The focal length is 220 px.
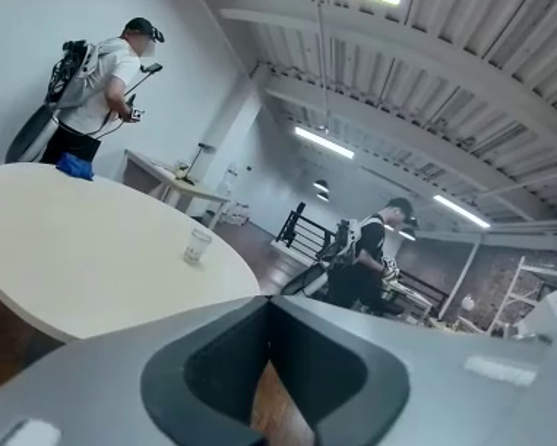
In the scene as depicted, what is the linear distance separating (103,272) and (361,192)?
4826 mm

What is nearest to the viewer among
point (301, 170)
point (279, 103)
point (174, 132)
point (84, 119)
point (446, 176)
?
point (84, 119)

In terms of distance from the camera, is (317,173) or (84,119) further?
(317,173)

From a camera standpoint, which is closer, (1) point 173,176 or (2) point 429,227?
(1) point 173,176

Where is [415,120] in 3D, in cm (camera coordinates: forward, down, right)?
(251.4, -134.1, 188.3)

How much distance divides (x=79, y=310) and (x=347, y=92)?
11.256ft

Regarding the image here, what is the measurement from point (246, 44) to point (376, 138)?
2.684m

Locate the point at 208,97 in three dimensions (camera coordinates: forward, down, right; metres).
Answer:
(2.499, -1.624, -0.917)

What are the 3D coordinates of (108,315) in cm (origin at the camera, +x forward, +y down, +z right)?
(31.0, 16.5, -28.4)

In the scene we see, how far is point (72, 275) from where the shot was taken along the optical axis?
320mm

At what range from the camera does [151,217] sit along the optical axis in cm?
81.5

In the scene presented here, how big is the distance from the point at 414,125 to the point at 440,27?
1619mm

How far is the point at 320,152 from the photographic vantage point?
15.716 ft

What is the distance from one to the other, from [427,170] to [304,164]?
2.591 m

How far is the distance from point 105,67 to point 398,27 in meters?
2.153

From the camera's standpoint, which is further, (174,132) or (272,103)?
(272,103)

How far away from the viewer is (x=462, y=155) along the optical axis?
2.432 m

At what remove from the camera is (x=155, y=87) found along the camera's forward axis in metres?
1.779

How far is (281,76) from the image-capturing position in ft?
10.035

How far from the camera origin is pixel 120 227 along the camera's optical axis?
59.3 centimetres

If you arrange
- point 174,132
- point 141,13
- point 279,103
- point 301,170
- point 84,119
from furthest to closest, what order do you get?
point 301,170, point 279,103, point 174,132, point 141,13, point 84,119

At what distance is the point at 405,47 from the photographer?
4.241 ft

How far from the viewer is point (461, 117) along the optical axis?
1948mm
